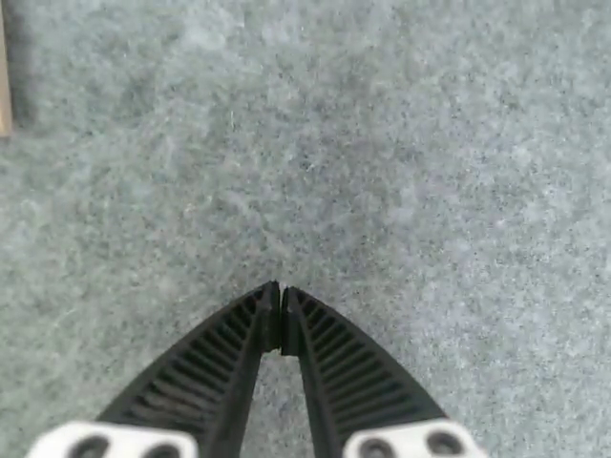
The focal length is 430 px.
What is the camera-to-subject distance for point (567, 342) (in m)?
0.174

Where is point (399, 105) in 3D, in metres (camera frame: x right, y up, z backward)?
(0.036, 0.043, -0.159)

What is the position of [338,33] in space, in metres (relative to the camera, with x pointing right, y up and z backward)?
(0.013, 0.067, -0.154)

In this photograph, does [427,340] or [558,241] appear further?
[558,241]

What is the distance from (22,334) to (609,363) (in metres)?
0.215

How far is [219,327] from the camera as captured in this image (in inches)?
4.20

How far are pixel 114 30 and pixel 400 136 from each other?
0.100 metres

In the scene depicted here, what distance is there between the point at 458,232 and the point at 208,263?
9.2 centimetres

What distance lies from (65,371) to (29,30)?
9.9 centimetres

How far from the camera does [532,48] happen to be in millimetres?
179

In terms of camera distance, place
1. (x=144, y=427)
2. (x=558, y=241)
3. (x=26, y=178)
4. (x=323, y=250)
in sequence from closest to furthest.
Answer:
(x=144, y=427), (x=26, y=178), (x=323, y=250), (x=558, y=241)

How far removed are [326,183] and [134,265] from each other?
6.7 centimetres

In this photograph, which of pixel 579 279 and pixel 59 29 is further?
pixel 579 279

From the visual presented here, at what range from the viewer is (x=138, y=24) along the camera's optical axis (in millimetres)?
135

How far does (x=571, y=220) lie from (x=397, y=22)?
0.349ft

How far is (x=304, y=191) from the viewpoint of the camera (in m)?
0.146

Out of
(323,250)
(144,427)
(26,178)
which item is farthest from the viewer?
(323,250)

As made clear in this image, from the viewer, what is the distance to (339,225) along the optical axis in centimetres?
14.9

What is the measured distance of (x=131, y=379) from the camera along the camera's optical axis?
126mm

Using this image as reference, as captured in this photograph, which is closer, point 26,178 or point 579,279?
point 26,178

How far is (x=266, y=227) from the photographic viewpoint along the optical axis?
14.1 centimetres

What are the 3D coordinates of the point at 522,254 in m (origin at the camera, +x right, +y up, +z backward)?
(0.087, -0.012, -0.170)

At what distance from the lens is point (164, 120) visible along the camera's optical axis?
0.441 ft
